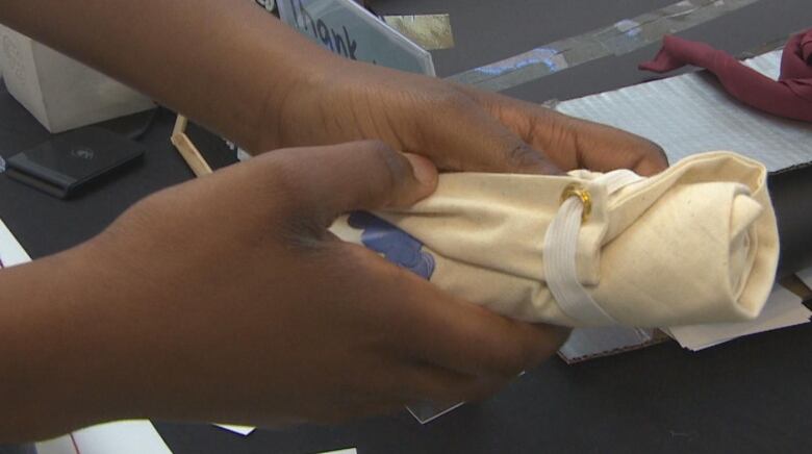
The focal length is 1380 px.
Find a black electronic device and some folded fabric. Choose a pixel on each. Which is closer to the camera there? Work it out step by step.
Black electronic device: pixel (72, 160), depth ≈ 95.6 cm
Folded fabric: pixel (593, 243), depth ≈ 57.0 cm
Depths: 57.0 < 95.6
Closer: folded fabric
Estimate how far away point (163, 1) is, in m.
0.758
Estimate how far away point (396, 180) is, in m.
0.603
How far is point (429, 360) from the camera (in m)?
0.597
